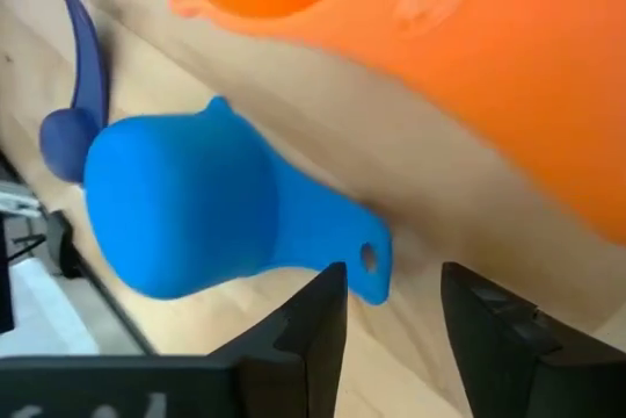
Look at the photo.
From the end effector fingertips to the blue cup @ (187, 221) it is 71 mm.
